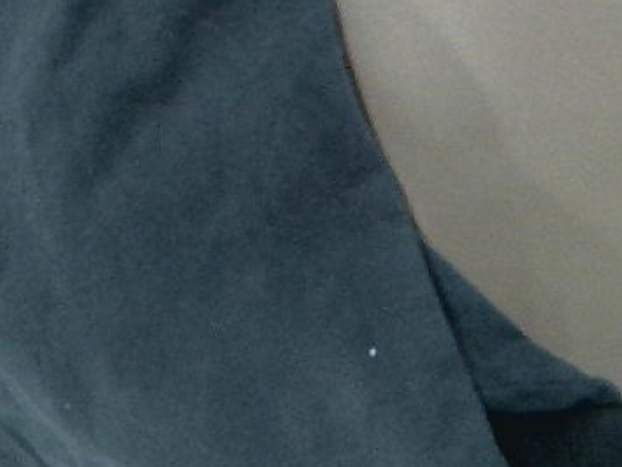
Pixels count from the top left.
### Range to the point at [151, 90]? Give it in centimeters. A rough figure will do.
Approximately 20 centimetres.

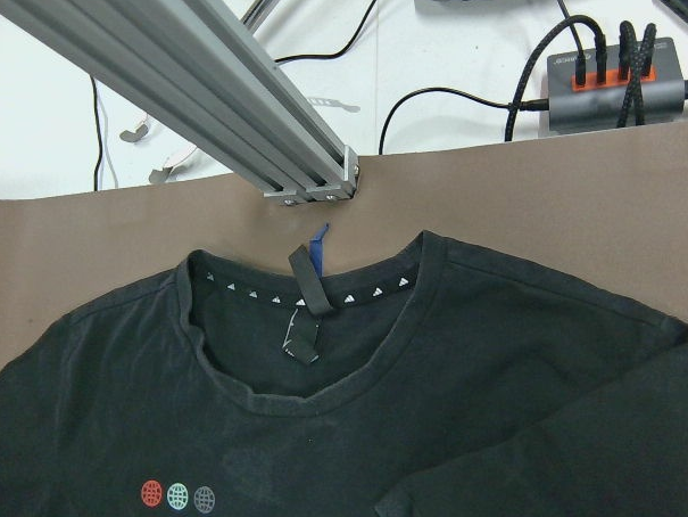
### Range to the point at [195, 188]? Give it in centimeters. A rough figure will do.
Approximately 43 centimetres.

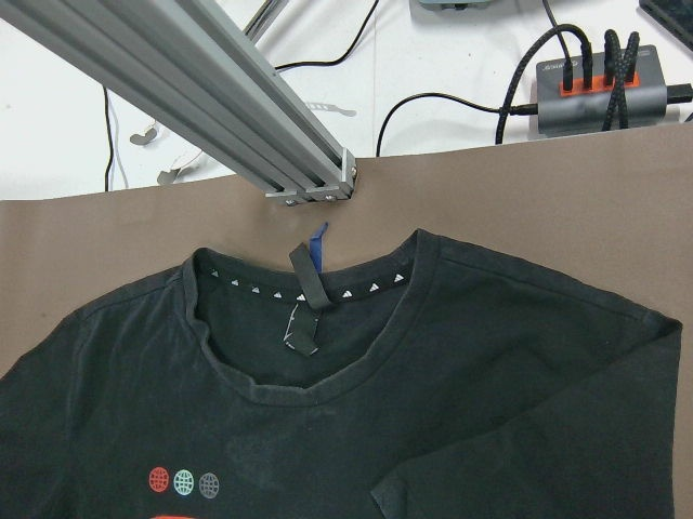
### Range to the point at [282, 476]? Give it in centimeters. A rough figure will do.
Approximately 35 centimetres.

